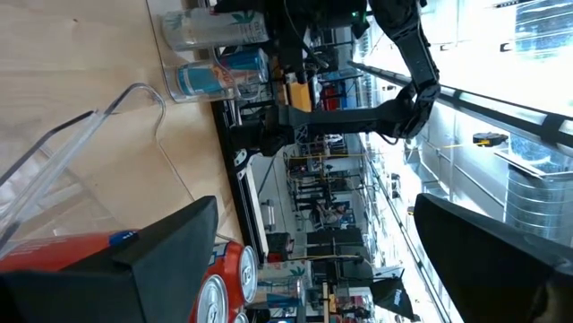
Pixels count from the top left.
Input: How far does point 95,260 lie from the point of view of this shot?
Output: 0.06 m.
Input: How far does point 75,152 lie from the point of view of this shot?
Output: 0.24 m.
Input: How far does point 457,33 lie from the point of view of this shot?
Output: 3.09 m.
